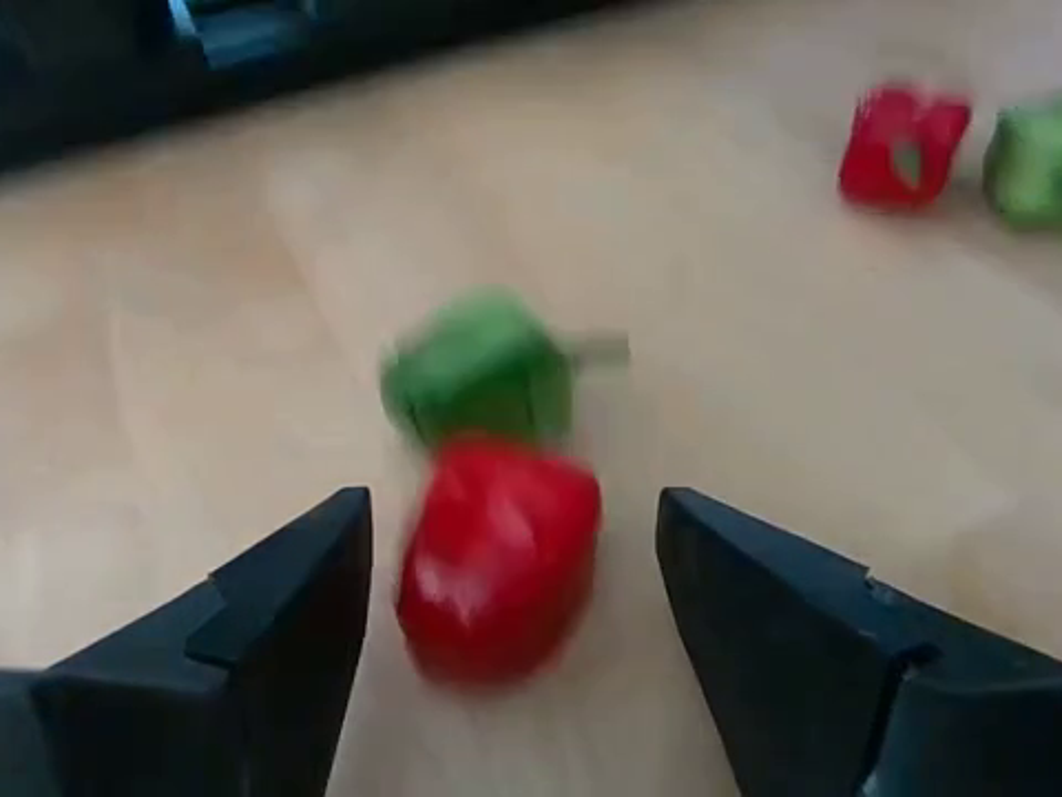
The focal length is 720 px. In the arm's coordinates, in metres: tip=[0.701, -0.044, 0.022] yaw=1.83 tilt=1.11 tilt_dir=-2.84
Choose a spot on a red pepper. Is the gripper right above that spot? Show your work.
Red pepper: at (910, 122)
Going straight down, the gripper lands at: (525, 565)
Offset right in the picture ≈ 0.095 m
Offset up in the picture ≈ 0.098 m
Picture right, in the arm's axes = (cos(yaw), sin(yaw)) = (cos(1.83), sin(1.83)) = (-0.256, 0.967)
Picture up, in the arm's axes = (-sin(yaw), cos(yaw)) = (-0.967, -0.256)
Move = offset right × picture right + offset up × picture up = 0.095 × (-0.256, 0.967) + 0.098 × (-0.967, -0.256) = (-0.119, 0.067) m
Goal = tip + move = (0.701, -0.044) + (-0.119, 0.067) = (0.582, 0.023) m
Length of the move = √((-0.119)² + 0.067²) = 0.137 m
Lined up (within 0.02 m)? 0.137 ≥ 0.02, so no
